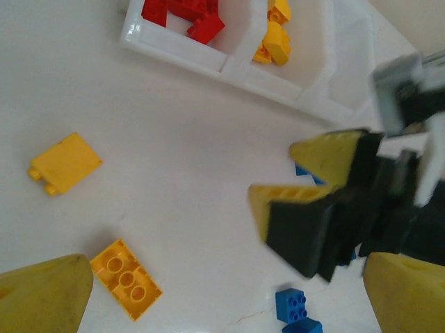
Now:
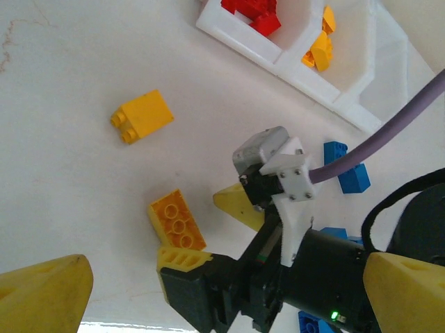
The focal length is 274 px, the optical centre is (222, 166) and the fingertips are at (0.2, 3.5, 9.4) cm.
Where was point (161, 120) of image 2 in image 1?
[86, 167]
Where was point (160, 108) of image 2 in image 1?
[82, 153]
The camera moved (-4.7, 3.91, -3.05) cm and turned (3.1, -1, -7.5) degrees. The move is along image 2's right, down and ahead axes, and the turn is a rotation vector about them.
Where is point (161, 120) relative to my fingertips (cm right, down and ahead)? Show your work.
Same point in image 1: (86, 167)
Lens distortion: small
Without the rotation = (86, 167) rotated by (-3.1, 1, 7.5) degrees = (92, 164)
Disparity in x = 92 - 161 = -69 px
Pixels from centre = 92 - 222 = -130 px
Depth = (focal length · move right - pixels from centre · move ahead) / disparity = (274 · (-4.7) - (-130) · (-3.05)) / (-69) = (-1287.8 - 396.5) / (-69) = -1684.3 / (-69) = 24.4 cm
Right of the camera = (x - centre x) · depth / focal length = (161 - 222) · 24.4 / 274 = -5.4 cm
Down from the camera = (y - centre y) · depth / focal length = (120 - 166) · 24.4 / 274 = -4.1 cm
Offset = (right, down, depth) - fingertips = (-5.4, -4.1, 24.4) - (0.2, 3.5, 9.4) = (-5.6, -7.6, 15.0) cm
Between the fingers? no
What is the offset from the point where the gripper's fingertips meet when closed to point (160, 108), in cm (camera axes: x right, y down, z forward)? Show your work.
Same point in image 1: (82, 153)
Lens distortion: small
Without the rotation = (82, 153) rotated by (-3.1, 1, 7.5) degrees = (90, 150)
Disparity in x = 90 - 160 = -70 px
Pixels from centre = 90 - 222 = -132 px
Depth = (focal length · move right - pixels from centre · move ahead) / disparity = (274 · (-4.7) - (-132) · (-3.05)) / (-70) = (-1287.8 - 402.6) / (-70) = -1690.4 / (-70) = 24.1 cm
Right of the camera = (x - centre x) · depth / focal length = (160 - 222) · 24.1 / 274 = -5.5 cm
Down from the camera = (y - centre y) · depth / focal length = (108 - 166) · 24.1 / 274 = -5.1 cm
Offset = (right, down, depth) - fingertips = (-5.5, -5.1, 24.1) - (0.2, 3.5, 9.4) = (-5.7, -8.6, 14.7) cm
Between the fingers? no
